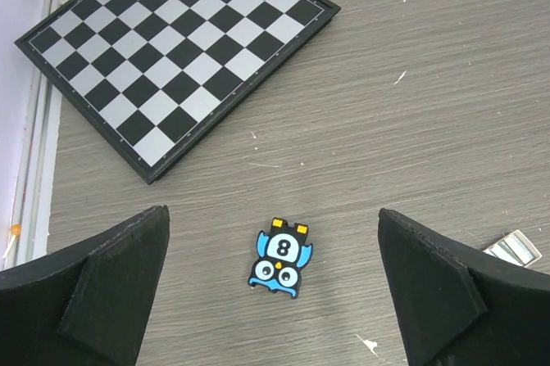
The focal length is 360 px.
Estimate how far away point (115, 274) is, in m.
0.099
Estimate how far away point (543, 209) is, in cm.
34.2
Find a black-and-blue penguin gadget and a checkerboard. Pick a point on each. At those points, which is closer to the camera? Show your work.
Black-and-blue penguin gadget: pixel (284, 251), depth ≈ 33.5 cm
Checkerboard: pixel (159, 47), depth ≈ 44.5 cm
Comparison: 33.5 < 44.5
Closer: black-and-blue penguin gadget
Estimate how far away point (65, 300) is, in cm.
7.7
